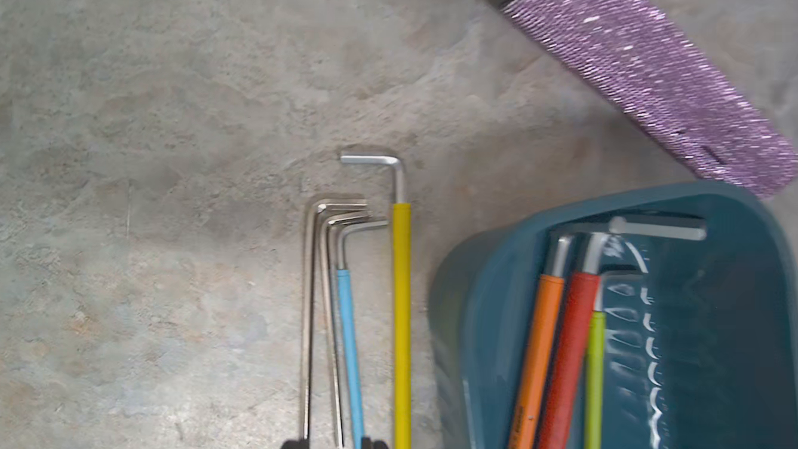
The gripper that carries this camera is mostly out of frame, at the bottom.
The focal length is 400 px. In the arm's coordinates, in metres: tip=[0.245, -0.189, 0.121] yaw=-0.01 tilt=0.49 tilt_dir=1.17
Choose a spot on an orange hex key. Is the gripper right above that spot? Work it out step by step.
Orange hex key: at (530, 384)
Where the gripper would land: (300, 317)
Error right in the picture ≈ 0.125 m
Error up in the picture ≈ -0.039 m
Picture right, in the arm's axes = (cos(yaw), sin(yaw)) = (cos(-0.01), sin(-0.01)) = (1.000, -0.010)
Picture up, in the arm's axes = (-sin(yaw), cos(yaw)) = (0.010, 1.000)
Move = error right × picture right + error up × picture up = 0.125 × (1.000, -0.010) + (-0.039) × (0.010, 1.000) = (0.125, -0.040) m
Goal = tip + move = (0.245, -0.189) + (0.125, -0.040) = (0.370, -0.229) m
Length of the move = √(0.125² + (-0.040)²) = 0.131 m
Lined up (within 0.02 m)? 0.131 ≥ 0.02, so no
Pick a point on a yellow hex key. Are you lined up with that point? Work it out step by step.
Yellow hex key: at (401, 341)
Where the gripper would land: (300, 317)
Error right in the picture ≈ 0.052 m
Error up in the picture ≈ -0.012 m
Picture right, in the arm's axes = (cos(yaw), sin(yaw)) = (cos(-0.01), sin(-0.01)) = (1.000, -0.010)
Picture up, in the arm's axes = (-sin(yaw), cos(yaw)) = (0.010, 1.000)
Move = error right × picture right + error up × picture up = 0.052 × (1.000, -0.010) + (-0.012) × (0.010, 1.000) = (0.052, -0.013) m
Goal = tip + move = (0.245, -0.189) + (0.052, -0.013) = (0.297, -0.202) m
Length of the move = √(0.052² + (-0.013)²) = 0.054 m
Lined up (within 0.02 m)? 0.054 ≥ 0.02, so no
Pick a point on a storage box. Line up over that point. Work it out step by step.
Storage box: at (747, 378)
Where the gripper would land: (300, 317)
Error right in the picture ≈ 0.220 m
Error up in the picture ≈ -0.028 m
Picture right, in the arm's axes = (cos(yaw), sin(yaw)) = (cos(-0.01), sin(-0.01)) = (1.000, -0.010)
Picture up, in the arm's axes = (-sin(yaw), cos(yaw)) = (0.010, 1.000)
Move = error right × picture right + error up × picture up = 0.220 × (1.000, -0.010) + (-0.028) × (0.010, 1.000) = (0.220, -0.030) m
Goal = tip + move = (0.245, -0.189) + (0.220, -0.030) = (0.465, -0.219) m
Length of the move = √(0.220² + (-0.030)²) = 0.222 m
Lined up to begin with (within 0.02 m)? 0.222 ≥ 0.02, so no
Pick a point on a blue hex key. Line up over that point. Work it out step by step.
Blue hex key: at (350, 347)
Where the gripper would land: (300, 317)
Error right in the picture ≈ 0.025 m
Error up in the picture ≈ -0.015 m
Picture right, in the arm's axes = (cos(yaw), sin(yaw)) = (cos(-0.01), sin(-0.01)) = (1.000, -0.010)
Picture up, in the arm's axes = (-sin(yaw), cos(yaw)) = (0.010, 1.000)
Move = error right × picture right + error up × picture up = 0.025 × (1.000, -0.010) + (-0.015) × (0.010, 1.000) = (0.025, -0.015) m
Goal = tip + move = (0.245, -0.189) + (0.025, -0.015) = (0.270, -0.204) m
Length of the move = √(0.025² + (-0.015)²) = 0.029 m
Lined up to begin with (within 0.02 m)? 0.029 ≥ 0.02, so no
